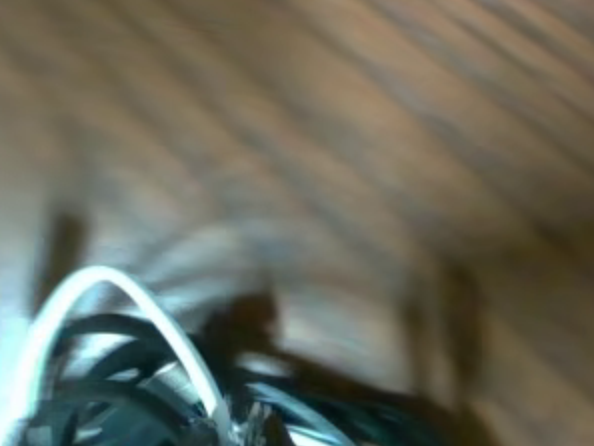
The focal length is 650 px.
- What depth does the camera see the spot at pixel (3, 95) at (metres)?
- 0.161 metres
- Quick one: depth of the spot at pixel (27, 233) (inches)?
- 6.3 inches
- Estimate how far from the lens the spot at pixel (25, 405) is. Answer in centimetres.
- 15.8 centimetres
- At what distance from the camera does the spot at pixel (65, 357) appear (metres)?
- 0.157 metres
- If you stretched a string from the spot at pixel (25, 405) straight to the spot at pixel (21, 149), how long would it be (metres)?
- 0.066 metres
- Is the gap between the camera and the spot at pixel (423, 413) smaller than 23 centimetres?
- yes
